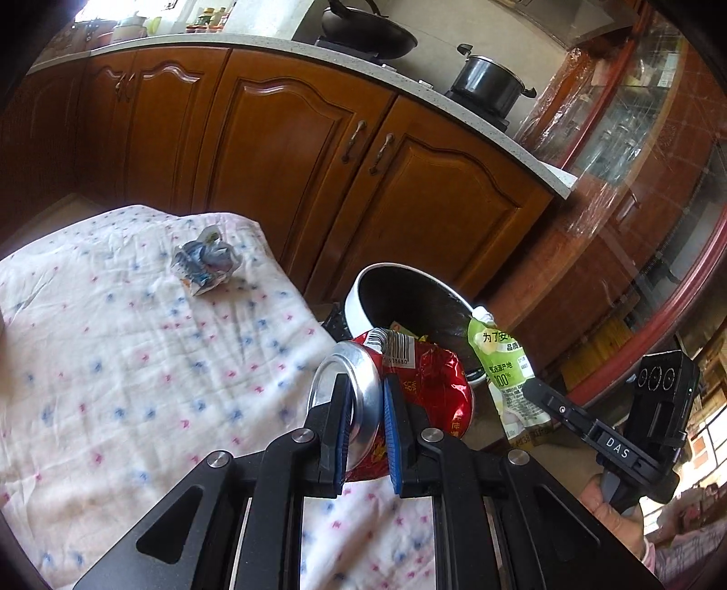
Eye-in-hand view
- the spot at pixel (x=290, y=391) compared to the spot at pixel (x=450, y=299), nearer: The spot at pixel (x=290, y=391).
- camera-to-spot at pixel (x=449, y=86) distance: 84.3 centimetres.
- farther from viewpoint the spot at pixel (x=399, y=535) vs the spot at pixel (x=179, y=130): The spot at pixel (x=179, y=130).
- the spot at pixel (x=399, y=535) to the spot at pixel (x=450, y=299) straight line: 32.0 centimetres.
- the spot at pixel (x=144, y=151) camera depth: 64.8 centimetres.
- the spot at pixel (x=179, y=130) distance from the spot at pixel (x=403, y=179): 69.9 centimetres.
